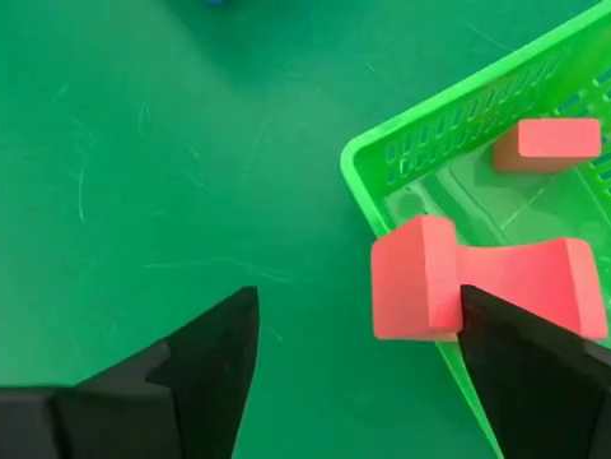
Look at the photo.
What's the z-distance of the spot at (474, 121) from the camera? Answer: about 16.2cm
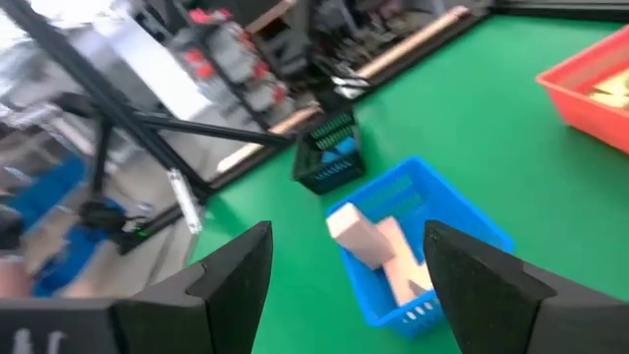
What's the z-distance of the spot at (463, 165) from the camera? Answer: about 35.4cm
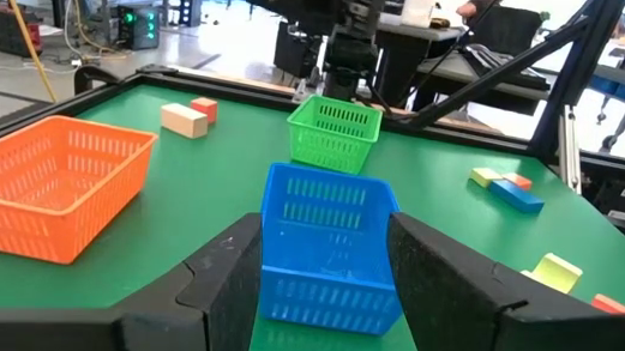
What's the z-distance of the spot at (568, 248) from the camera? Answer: about 43.6cm
